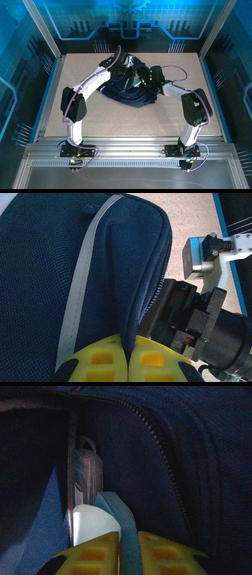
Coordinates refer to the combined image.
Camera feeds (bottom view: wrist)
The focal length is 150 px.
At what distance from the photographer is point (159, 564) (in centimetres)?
5.7

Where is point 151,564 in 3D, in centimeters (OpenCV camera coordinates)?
(0.9, 3.1, 5.7)

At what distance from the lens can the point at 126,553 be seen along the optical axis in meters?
0.077

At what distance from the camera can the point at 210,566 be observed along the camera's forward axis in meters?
0.056

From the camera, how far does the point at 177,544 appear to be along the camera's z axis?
0.234ft

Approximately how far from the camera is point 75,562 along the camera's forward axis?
59mm

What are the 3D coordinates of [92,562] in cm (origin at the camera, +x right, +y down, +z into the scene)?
(-1.3, 3.1, 5.9)

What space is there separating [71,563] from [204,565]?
5.0 centimetres

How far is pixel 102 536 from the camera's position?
0.082 meters

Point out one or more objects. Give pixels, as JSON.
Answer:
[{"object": "blue-grey strip", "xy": [122, 512]}, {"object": "upright clear plastic packet", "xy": [84, 476]}]

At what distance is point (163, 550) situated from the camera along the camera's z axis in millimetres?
71

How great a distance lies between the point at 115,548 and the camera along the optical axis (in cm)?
7.1
